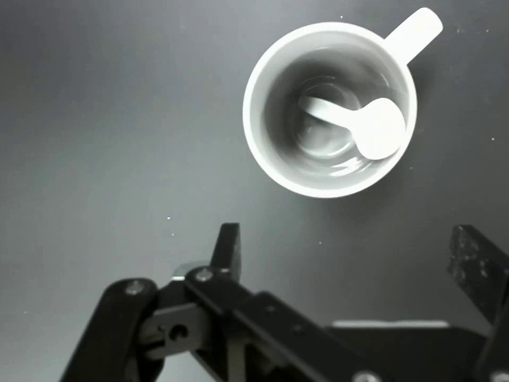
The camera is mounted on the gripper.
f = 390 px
How wide does the hand have to open to take the cup? I need it in centimetres. -> 8.2
Depth to the cup, please. I need it in centimetres. -> 23.9
How far into the scene is the white spoon, counting from the camera? I need it in centimetres. -> 20.3
